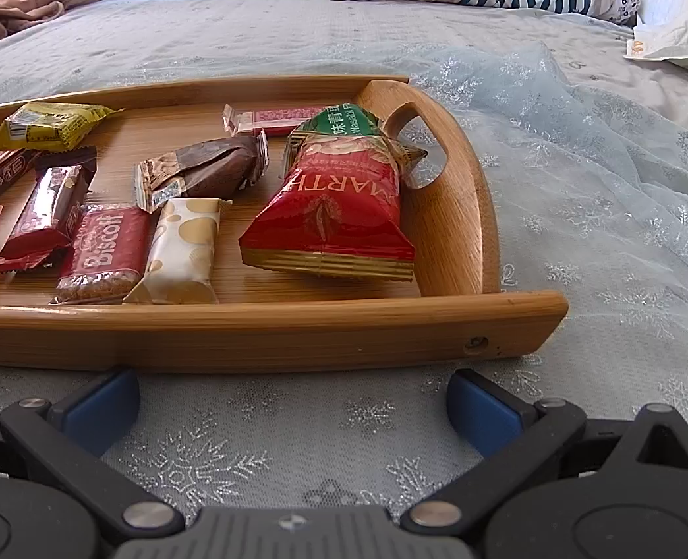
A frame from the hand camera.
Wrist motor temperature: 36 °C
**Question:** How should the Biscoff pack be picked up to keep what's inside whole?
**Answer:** Gently, with a light grip

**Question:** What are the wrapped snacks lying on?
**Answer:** Tray

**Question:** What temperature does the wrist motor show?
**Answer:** 36 °C

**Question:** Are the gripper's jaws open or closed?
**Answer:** The gripper is open.

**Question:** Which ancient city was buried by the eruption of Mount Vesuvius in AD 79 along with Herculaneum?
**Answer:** Pompeii

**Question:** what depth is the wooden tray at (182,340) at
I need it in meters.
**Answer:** about 0.139 metres

